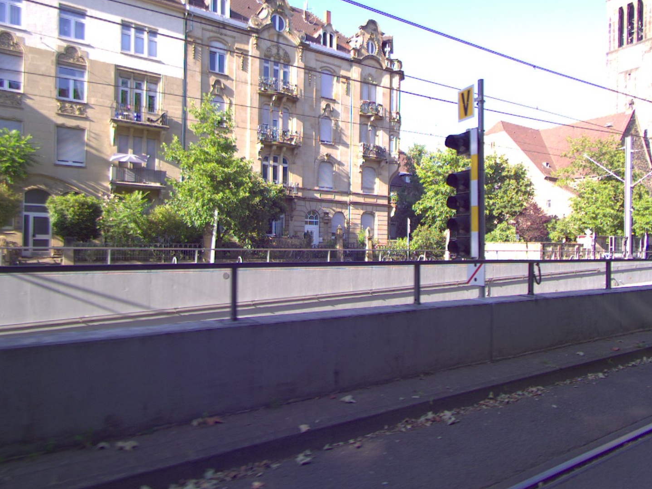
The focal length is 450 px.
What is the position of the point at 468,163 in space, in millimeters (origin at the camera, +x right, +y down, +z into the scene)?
(1734, -951, 5391)

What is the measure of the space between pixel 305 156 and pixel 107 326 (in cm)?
2625

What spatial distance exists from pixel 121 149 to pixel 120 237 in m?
5.71

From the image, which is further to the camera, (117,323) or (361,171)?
(361,171)

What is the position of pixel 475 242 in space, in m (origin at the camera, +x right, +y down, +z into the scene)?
(1.83, -0.03, 5.42)

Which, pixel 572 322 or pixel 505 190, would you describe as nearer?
pixel 572 322

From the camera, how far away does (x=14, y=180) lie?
2418 cm

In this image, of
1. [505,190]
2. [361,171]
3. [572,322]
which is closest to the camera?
[572,322]

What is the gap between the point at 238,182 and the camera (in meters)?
21.8

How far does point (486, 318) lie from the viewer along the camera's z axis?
5.07 meters

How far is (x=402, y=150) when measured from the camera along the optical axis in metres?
60.5

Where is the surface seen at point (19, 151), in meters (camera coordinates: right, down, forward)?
(-16.97, -4.96, 24.80)

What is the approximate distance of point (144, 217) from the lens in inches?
923

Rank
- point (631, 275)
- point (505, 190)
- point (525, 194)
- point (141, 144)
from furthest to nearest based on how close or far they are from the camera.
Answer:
point (525, 194)
point (505, 190)
point (141, 144)
point (631, 275)

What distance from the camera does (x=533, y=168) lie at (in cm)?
6412

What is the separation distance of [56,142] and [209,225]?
1020 cm

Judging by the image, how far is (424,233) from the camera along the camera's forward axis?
35906 mm

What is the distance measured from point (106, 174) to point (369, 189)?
66.8ft

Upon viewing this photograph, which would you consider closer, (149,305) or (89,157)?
(149,305)

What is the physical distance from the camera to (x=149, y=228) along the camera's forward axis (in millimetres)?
23247

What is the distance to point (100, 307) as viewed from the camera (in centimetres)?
1005

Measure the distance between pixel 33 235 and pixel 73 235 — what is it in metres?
4.67

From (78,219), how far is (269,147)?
46.6 ft
